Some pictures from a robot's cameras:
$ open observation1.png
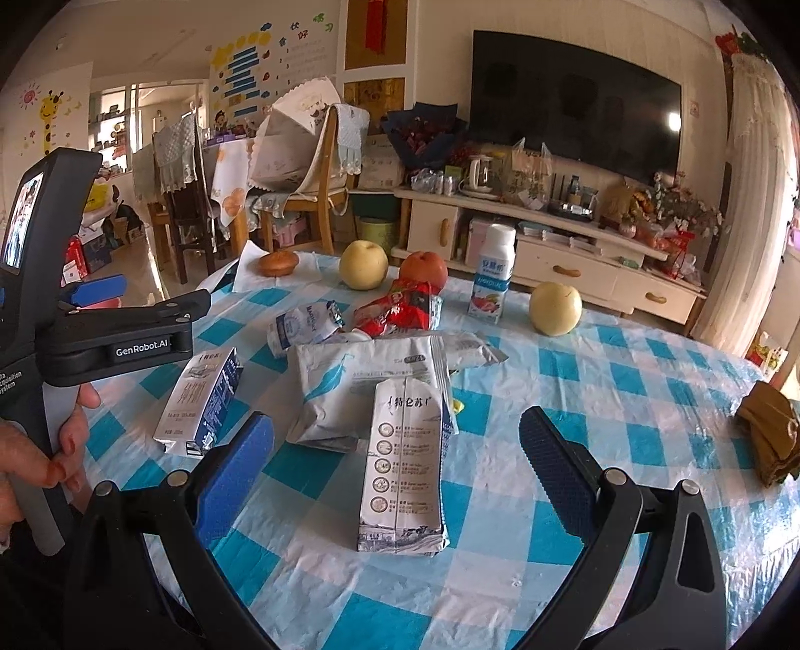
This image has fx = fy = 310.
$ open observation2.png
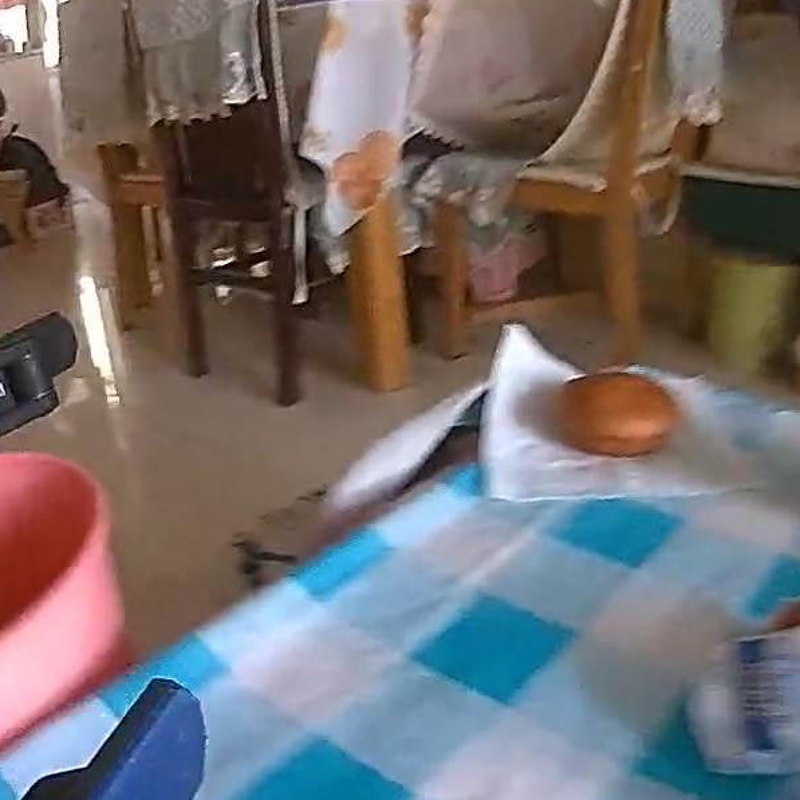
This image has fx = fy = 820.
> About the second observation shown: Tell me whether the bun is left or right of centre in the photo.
right
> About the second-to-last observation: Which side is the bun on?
left
